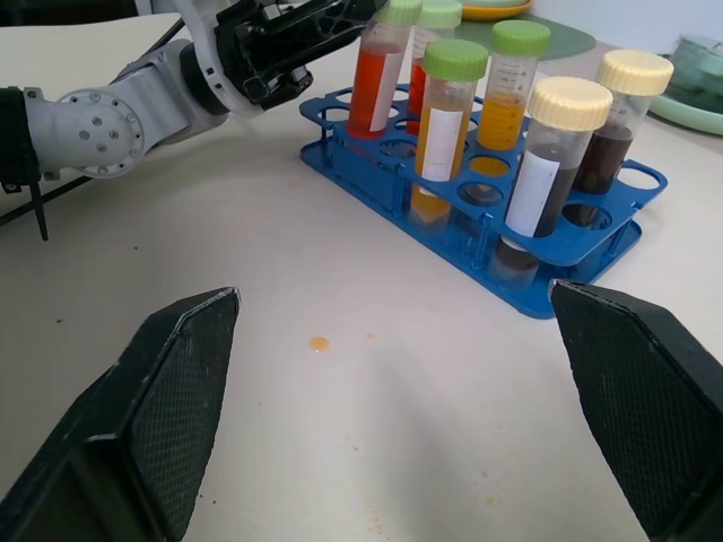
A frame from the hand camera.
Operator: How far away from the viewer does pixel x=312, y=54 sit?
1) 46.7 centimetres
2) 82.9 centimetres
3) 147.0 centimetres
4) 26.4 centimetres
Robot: 4
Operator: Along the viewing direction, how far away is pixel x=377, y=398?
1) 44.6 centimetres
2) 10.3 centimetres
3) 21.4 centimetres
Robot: 3
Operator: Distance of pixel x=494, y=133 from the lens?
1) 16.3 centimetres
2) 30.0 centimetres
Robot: 2
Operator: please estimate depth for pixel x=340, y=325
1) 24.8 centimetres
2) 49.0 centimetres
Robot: 1
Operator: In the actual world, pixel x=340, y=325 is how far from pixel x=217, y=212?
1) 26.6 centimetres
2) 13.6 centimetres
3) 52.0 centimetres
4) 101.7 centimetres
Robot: 2
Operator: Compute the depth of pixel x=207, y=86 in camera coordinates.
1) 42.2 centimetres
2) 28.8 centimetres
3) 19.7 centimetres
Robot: 2
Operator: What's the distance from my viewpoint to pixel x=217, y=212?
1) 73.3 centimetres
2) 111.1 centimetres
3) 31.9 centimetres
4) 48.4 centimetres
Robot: 3
